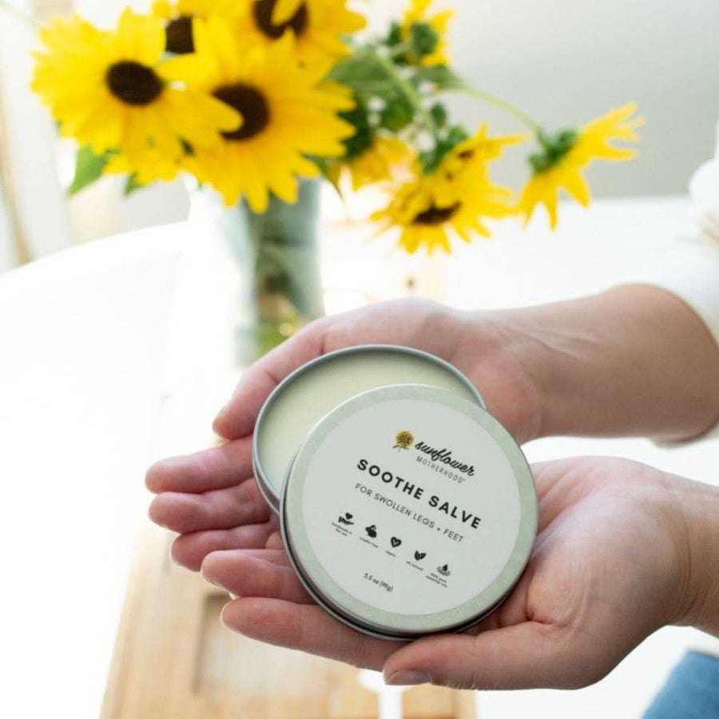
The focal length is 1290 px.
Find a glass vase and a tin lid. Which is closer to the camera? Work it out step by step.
Glass vase: pixel (264, 267), depth ≈ 60.1 cm
Tin lid: pixel (410, 512), depth ≈ 44.3 cm
Depths: 44.3 < 60.1
Closer: tin lid
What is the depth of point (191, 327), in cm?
69.3
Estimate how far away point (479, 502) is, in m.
0.448
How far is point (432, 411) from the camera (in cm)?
46.0
